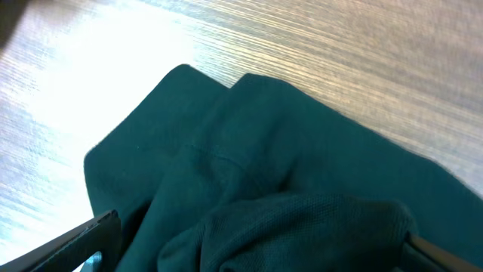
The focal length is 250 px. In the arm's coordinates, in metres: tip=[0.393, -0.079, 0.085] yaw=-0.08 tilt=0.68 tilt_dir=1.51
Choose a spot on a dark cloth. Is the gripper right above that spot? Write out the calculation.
Dark cloth: pixel (208, 146)
Going straight down, the gripper lands at: (241, 208)
Gap right in the image: about -0.024 m
Gap up in the image: about 0.043 m
Image right, in the arm's axes = (cos(yaw), sin(yaw)) = (cos(-0.08), sin(-0.08)) = (0.997, -0.080)
Image up, in the arm's axes = (-sin(yaw), cos(yaw)) = (0.080, 0.997)
Move = gap right * image right + gap up * image up = -0.024 * (0.997, -0.080) + 0.043 * (0.080, 0.997) = (-0.020, 0.045) m
Target = tip + move = (0.393, -0.079) + (-0.020, 0.045) = (0.373, -0.034) m
Distance to move = sqrt((-0.020)^2 + 0.045^2) = 0.049 m
Lined up (within 0.02 m)? 0.049 >= 0.02, so no
